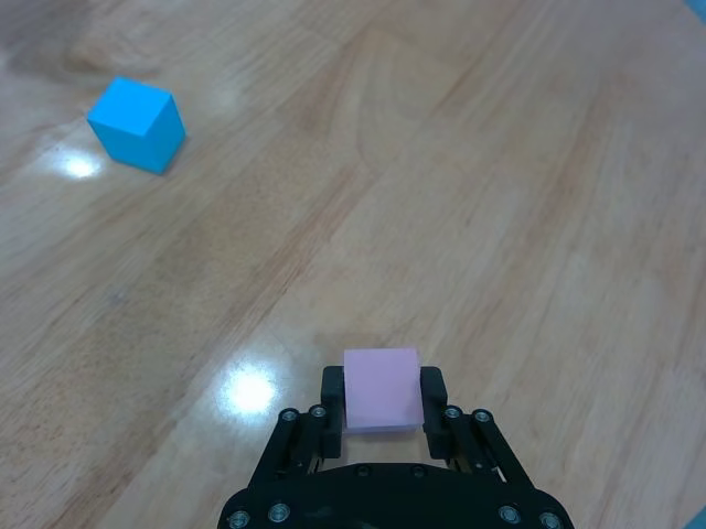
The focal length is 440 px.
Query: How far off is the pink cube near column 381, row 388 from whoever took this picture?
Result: 15.8 centimeters or so.
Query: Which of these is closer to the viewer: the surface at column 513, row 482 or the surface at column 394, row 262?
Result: The nearer one is the surface at column 513, row 482.
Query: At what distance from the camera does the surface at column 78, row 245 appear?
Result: It's about 21.0 centimeters away.
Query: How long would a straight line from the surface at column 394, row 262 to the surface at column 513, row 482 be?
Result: It comes to 12.6 centimeters.
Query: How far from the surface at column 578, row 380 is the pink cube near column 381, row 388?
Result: I'd say 11.0 centimeters.
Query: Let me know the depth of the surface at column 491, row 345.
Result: 21.1 centimeters or so.
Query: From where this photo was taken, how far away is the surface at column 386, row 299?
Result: 21.5 centimeters from the camera.
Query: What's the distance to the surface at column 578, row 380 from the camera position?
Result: About 20.7 centimeters from the camera.
